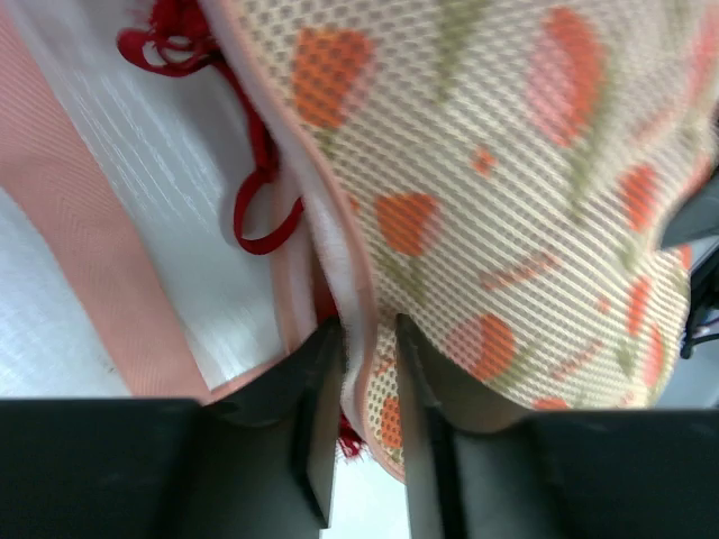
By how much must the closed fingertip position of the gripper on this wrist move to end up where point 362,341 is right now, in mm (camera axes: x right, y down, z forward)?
(-2, 4, -9)

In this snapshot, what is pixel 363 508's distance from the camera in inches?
10.01

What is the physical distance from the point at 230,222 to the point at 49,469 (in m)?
0.115

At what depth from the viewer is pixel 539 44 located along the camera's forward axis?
0.408ft

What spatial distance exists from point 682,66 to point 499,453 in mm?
170

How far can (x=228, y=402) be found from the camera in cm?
7.8

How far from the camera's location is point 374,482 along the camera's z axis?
25.0 cm

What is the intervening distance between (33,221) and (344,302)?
8.4cm

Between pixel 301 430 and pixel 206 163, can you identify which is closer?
pixel 301 430

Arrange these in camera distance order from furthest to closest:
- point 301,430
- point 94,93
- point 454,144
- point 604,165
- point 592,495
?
point 604,165 > point 454,144 > point 94,93 > point 301,430 > point 592,495

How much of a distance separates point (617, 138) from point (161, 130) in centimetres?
14.4

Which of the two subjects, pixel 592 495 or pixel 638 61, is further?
pixel 638 61

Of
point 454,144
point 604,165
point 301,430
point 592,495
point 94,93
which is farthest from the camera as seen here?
point 604,165

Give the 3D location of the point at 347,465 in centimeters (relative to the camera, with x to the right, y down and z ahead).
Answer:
(-0.9, 10.2, 22.8)

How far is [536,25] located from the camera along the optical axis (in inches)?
4.79

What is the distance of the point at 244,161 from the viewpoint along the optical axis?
13.5cm

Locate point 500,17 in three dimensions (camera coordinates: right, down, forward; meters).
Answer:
(0.037, -0.069, 0.118)

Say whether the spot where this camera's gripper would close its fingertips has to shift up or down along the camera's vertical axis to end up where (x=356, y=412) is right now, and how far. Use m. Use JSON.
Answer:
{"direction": "down", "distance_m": 0.030}

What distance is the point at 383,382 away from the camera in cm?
14.8

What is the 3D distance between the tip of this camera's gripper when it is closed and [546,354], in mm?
71

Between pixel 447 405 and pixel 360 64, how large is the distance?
0.087 meters

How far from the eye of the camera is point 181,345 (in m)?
0.146

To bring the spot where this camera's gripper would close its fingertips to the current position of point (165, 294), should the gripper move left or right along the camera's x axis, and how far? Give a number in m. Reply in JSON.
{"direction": "left", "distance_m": 0.063}

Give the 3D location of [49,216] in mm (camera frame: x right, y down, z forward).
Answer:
(-81, -14, 111)

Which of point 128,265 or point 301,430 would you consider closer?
point 301,430

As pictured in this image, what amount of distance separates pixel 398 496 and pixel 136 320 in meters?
0.209

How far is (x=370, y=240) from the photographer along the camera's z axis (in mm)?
133
